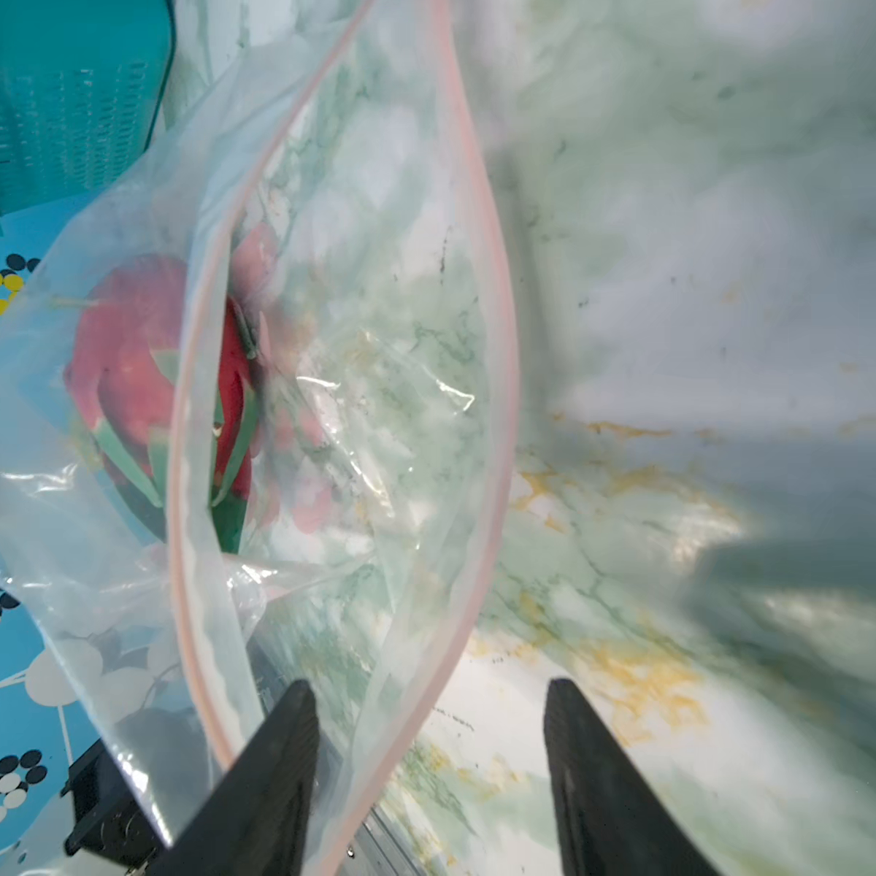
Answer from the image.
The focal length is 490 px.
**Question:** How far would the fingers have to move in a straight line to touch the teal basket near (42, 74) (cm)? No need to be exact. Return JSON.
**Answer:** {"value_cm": 31}

